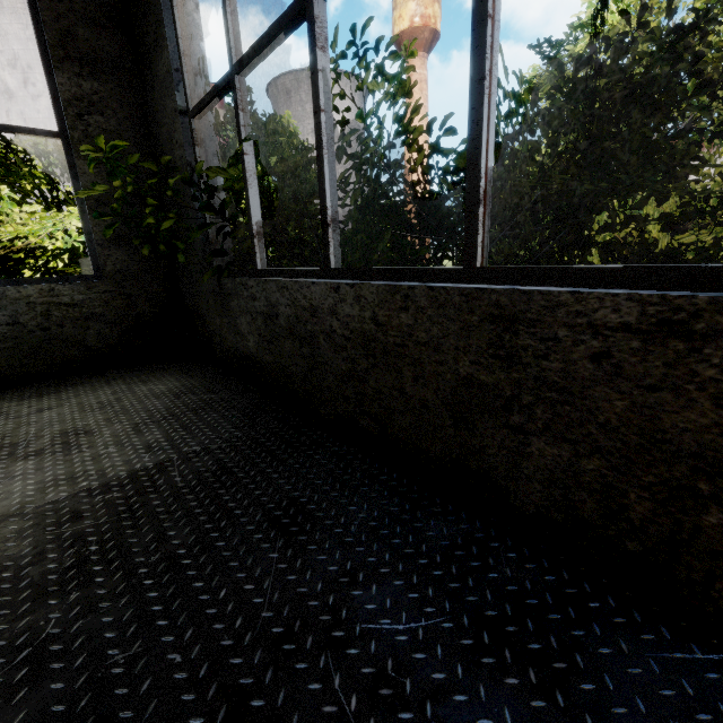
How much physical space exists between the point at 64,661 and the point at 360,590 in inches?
33.2

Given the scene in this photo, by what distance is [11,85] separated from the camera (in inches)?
1967

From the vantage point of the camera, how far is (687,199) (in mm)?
5668

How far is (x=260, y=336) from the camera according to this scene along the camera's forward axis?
9.05 feet

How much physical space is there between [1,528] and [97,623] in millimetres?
845

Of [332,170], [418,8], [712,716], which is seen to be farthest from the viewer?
[418,8]

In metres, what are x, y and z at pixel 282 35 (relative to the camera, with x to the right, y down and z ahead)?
(-0.43, -1.77, 1.97)

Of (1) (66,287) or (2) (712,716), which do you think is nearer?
(2) (712,716)

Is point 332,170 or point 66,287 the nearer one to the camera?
point 332,170

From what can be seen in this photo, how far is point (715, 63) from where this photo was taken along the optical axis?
567cm

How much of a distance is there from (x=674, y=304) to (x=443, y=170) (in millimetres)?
4295

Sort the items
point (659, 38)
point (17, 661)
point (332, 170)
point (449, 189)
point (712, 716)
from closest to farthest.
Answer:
point (712, 716) < point (17, 661) < point (332, 170) < point (659, 38) < point (449, 189)

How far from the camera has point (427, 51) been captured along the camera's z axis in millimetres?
56406

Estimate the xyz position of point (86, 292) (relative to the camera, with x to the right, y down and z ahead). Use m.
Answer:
(-2.75, -0.70, 3.62)

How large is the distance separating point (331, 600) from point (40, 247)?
8.21 m

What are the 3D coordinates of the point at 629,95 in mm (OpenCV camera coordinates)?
(2512, -2491, 3385)

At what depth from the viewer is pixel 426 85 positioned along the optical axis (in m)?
57.8

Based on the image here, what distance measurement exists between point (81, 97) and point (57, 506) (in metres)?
3.72

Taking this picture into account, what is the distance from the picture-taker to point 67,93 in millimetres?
3268

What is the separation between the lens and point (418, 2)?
173 feet

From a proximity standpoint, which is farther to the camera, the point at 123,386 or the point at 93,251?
the point at 93,251

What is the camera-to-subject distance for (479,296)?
1.29 metres

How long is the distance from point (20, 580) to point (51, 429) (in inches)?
59.9
